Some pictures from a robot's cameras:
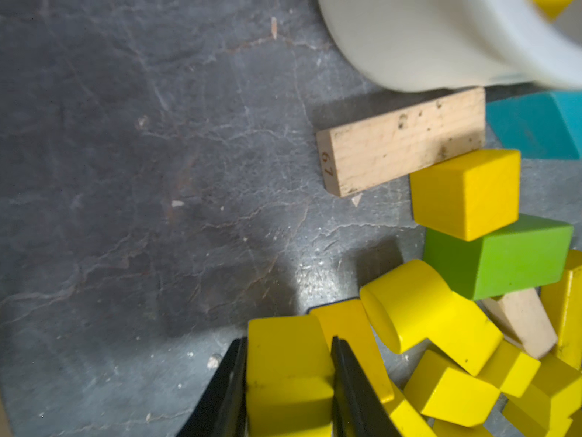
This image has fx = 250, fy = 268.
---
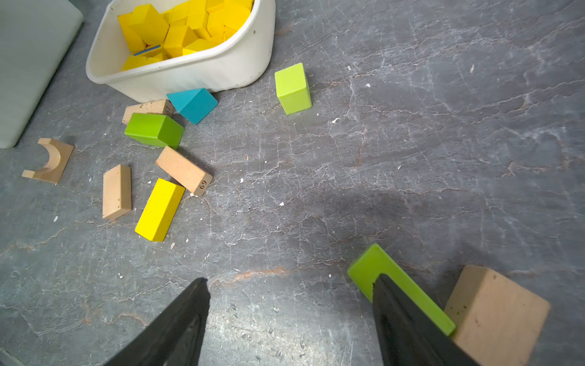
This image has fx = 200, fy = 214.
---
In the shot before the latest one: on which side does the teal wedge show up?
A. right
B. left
A

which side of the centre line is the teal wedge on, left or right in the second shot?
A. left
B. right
A

